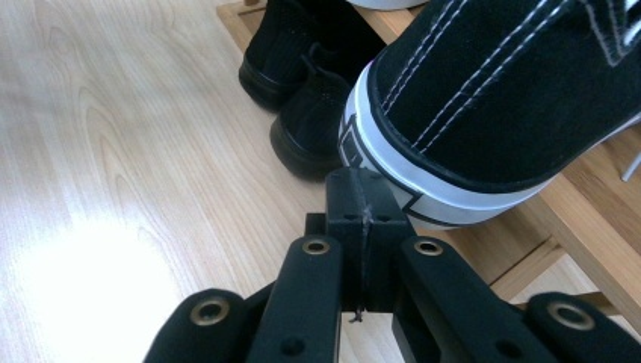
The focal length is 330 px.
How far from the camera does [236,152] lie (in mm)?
341

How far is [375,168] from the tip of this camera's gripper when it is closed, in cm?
2.0

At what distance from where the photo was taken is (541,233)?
1.159 feet

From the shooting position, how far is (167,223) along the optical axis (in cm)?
29.7

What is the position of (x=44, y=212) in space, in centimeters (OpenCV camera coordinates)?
(-24.0, 2.7, 28.4)

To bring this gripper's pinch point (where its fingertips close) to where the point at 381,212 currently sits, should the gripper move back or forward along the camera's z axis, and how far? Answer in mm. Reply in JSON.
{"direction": "back", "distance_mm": 28}

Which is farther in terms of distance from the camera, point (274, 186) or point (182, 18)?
point (182, 18)

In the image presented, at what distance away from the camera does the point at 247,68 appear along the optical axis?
1.099 feet

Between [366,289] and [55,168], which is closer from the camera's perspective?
[366,289]

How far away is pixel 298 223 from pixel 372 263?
0.238 metres

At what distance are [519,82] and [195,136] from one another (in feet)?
0.999

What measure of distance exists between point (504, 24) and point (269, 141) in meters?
0.274

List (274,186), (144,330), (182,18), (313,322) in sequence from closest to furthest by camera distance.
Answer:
(313,322) < (144,330) < (274,186) < (182,18)

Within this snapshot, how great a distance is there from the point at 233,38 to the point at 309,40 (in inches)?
6.48

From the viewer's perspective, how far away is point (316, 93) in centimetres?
25.4

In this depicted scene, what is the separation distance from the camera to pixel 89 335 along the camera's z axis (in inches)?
9.84

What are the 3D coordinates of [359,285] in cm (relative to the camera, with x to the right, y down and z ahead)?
(1.0, 2.6, 8.2)

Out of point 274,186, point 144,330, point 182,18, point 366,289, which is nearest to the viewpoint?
point 366,289

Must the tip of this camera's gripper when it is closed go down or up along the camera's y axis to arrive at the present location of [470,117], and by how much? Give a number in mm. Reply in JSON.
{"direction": "up", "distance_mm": 29}

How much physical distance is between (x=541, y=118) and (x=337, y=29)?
0.211 m

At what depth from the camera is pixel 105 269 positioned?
0.891 feet

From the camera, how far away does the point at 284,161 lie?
31.1 cm

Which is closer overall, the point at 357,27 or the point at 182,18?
the point at 357,27

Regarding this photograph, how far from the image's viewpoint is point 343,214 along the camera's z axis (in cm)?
8.5

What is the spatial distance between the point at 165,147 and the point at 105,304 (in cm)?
15.1

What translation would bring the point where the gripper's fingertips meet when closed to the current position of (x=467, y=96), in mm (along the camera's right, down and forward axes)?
(43, -36, 3)

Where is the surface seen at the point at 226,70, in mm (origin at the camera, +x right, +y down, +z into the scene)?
(-111, -131, 387)
